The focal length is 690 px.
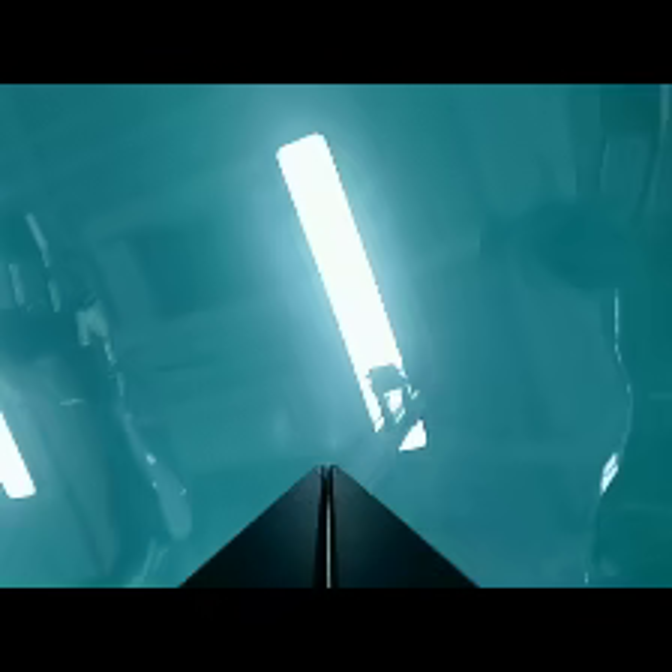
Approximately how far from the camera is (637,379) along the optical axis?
0.955ft

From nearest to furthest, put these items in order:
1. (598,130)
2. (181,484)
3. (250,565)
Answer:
(250,565) < (598,130) < (181,484)

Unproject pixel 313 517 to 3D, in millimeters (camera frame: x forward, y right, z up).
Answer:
(136, 4, -29)

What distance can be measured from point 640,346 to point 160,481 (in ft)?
0.86

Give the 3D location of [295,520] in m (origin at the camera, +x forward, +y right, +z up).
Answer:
(0.133, 0.001, -0.028)

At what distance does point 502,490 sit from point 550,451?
3.1 centimetres

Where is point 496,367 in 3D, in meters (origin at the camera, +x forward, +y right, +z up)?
(0.310, 0.092, 0.003)

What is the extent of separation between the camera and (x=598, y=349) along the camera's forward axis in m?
0.29

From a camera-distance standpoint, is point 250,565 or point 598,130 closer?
point 250,565

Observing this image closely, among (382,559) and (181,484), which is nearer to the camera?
(382,559)

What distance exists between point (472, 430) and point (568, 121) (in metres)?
0.14

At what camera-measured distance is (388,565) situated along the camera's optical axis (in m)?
0.11

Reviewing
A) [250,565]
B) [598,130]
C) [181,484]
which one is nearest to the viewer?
[250,565]

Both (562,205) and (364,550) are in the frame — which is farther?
(562,205)

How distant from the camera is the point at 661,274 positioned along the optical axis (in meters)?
0.27

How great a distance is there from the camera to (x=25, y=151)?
355 mm

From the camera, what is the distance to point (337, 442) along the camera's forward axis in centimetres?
35.2

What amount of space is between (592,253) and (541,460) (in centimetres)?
9.7

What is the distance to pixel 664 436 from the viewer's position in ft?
0.97

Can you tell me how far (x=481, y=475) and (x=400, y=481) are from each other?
0.132 feet

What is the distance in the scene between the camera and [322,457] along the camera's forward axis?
358 millimetres

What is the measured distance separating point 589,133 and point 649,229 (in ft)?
0.15

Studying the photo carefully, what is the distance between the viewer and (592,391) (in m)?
0.30
